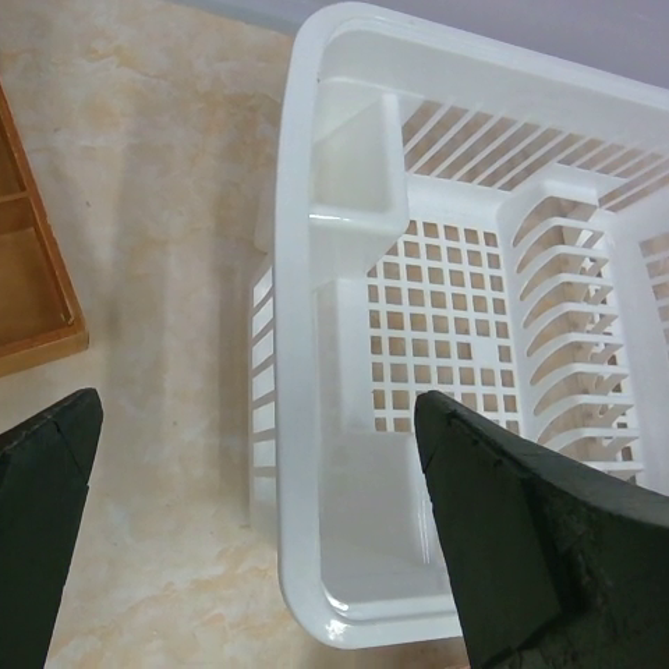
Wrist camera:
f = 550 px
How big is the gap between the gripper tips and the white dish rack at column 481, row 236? roughly 0.373 m
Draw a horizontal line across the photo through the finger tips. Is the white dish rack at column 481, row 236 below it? no
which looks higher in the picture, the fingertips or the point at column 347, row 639 the fingertips
